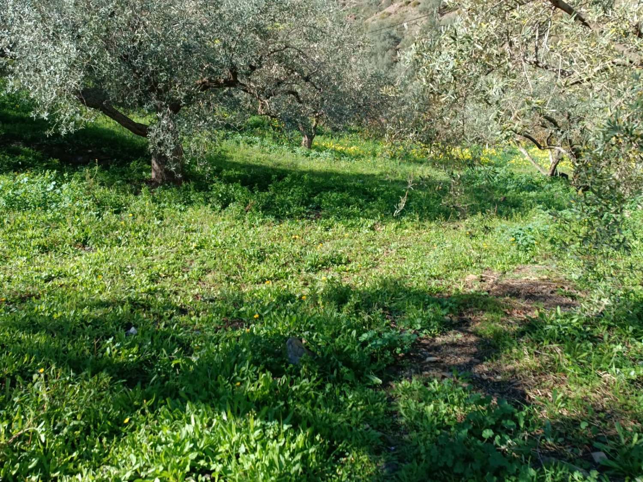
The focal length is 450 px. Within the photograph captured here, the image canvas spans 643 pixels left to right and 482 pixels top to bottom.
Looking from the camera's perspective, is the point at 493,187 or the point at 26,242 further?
the point at 493,187

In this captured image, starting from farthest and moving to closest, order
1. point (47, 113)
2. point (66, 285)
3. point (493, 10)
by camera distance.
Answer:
point (47, 113) → point (66, 285) → point (493, 10)

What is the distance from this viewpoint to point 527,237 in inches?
316

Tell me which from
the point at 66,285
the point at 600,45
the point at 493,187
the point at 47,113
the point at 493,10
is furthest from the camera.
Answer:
the point at 493,187

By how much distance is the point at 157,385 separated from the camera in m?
3.44

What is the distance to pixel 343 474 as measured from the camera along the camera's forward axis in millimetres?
2777

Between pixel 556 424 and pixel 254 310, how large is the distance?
2.99 metres

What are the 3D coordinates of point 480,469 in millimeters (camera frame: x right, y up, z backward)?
(967, -1391, -2748)

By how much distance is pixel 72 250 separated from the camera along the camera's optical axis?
21.9 feet

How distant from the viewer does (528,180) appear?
1565 centimetres

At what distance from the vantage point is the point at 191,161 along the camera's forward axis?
11766 mm

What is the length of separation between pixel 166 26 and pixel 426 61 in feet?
20.9

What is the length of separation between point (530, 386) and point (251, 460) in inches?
95.7

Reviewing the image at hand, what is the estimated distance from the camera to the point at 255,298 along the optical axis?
17.6 ft

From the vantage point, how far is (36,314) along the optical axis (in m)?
4.49

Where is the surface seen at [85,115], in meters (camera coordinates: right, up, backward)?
(-4.84, 2.56, -9.23)

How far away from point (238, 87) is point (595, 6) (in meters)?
7.84

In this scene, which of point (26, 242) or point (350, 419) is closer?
point (350, 419)

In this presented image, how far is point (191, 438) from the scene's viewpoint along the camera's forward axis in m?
2.83

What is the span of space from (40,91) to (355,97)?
833cm

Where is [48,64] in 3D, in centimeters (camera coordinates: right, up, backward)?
(-489, 317, -808)

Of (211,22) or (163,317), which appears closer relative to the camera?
(163,317)

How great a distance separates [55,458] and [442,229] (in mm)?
8017
